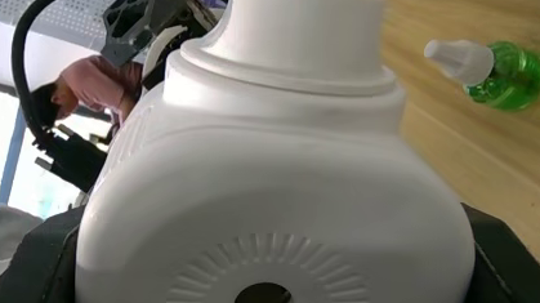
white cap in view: true
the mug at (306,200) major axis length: not in the image
